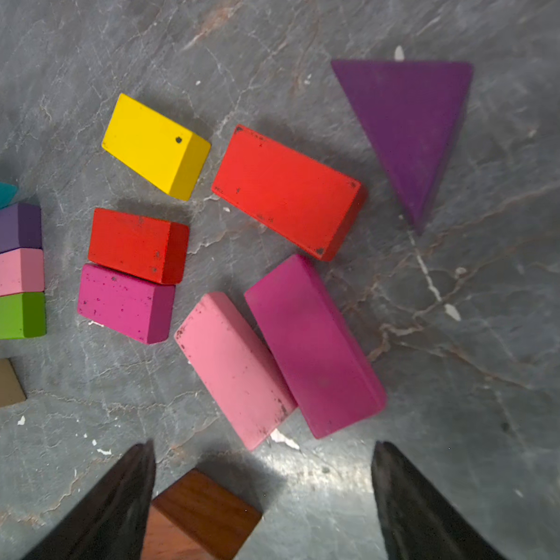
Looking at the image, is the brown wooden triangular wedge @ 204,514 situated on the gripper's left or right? left
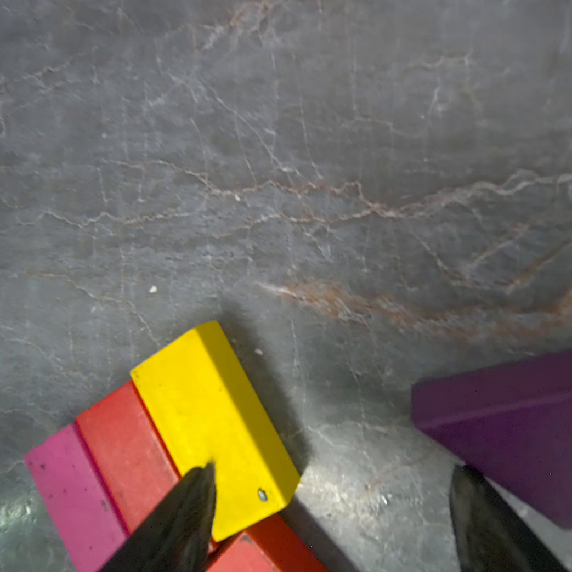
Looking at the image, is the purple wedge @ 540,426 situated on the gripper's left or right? right
